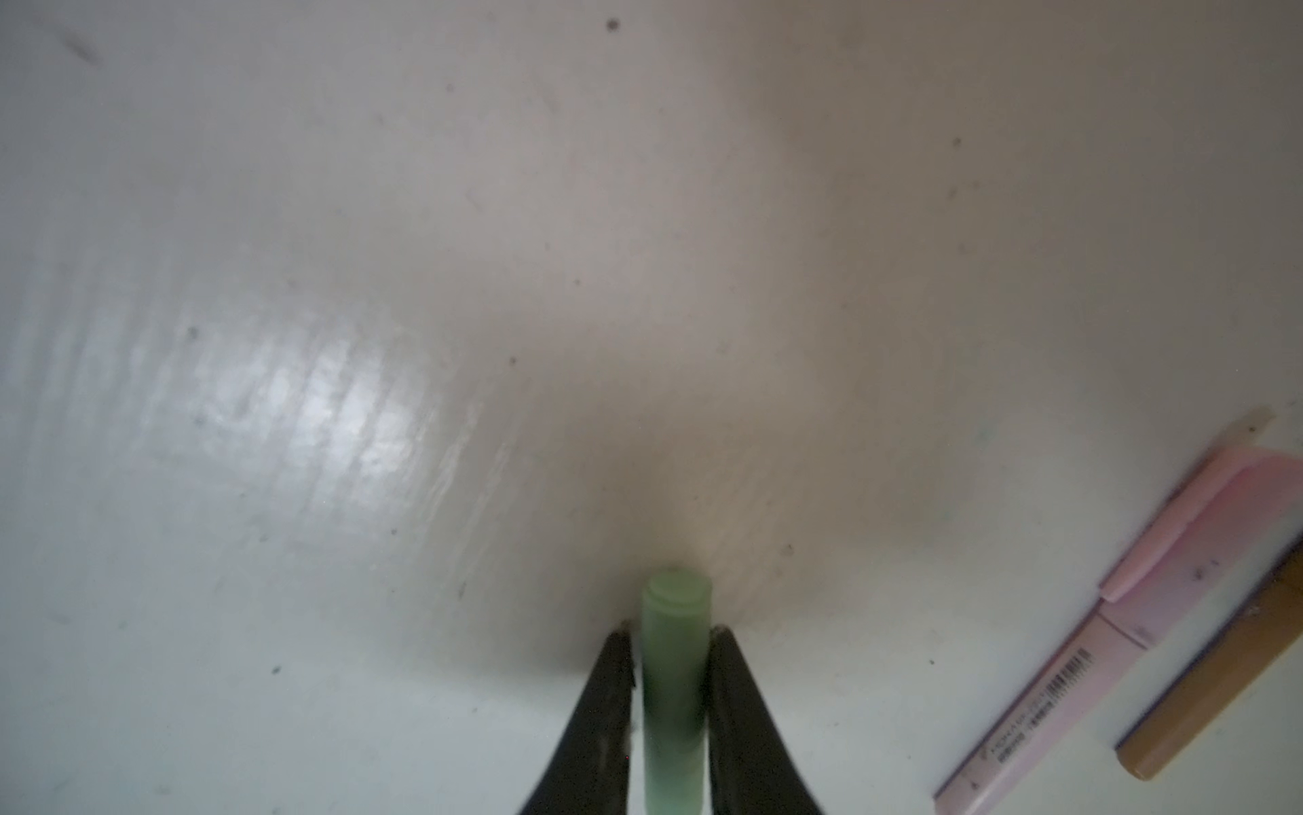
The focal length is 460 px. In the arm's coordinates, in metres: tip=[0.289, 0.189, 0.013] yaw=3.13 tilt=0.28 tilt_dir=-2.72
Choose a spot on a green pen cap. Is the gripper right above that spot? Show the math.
Green pen cap: pixel (674, 678)
Where the gripper would land: (663, 657)
Error right in the picture ≈ 0.000 m
Error up in the picture ≈ 0.004 m
Picture right, in the arm's axes = (cos(yaw), sin(yaw)) = (cos(3.13), sin(3.13)) = (-1.000, 0.012)
Picture up, in the arm's axes = (-sin(yaw), cos(yaw)) = (-0.012, -1.000)
Move = error right × picture right + error up × picture up = 0.000 × (-1.000, 0.012) + 0.004 × (-0.012, -1.000) = (0.000, -0.004) m
Target = tip + move = (0.289, 0.189) + (0.000, -0.004) = (0.289, 0.185) m
Length of the move = √(0.000² + (-0.004)²) = 0.004 m
Lined up (within 0.02 m)? 0.004 < 0.02, so yes
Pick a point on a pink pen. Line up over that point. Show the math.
Pink pen: pixel (1128, 636)
Where the gripper would land: (663, 657)
Error right in the picture ≈ 0.129 m
Error up in the picture ≈ -0.022 m (as if seen from straight overhead; perspective puts the point's pixel above the landing spot)
Picture right, in the arm's axes = (cos(yaw), sin(yaw)) = (cos(3.13), sin(3.13)) = (-1.000, 0.012)
Picture up, in the arm's axes = (-sin(yaw), cos(yaw)) = (-0.012, -1.000)
Move = error right × picture right + error up × picture up = 0.129 × (-1.000, 0.012) + (-0.022) × (-0.012, -1.000) = (-0.129, 0.024) m
Target = tip + move = (0.289, 0.189) + (-0.129, 0.024) = (0.160, 0.213) m
Length of the move = √((-0.129)² + 0.024²) = 0.131 m
Lined up to begin with (within 0.02 m)? 0.131 ≥ 0.02, so no
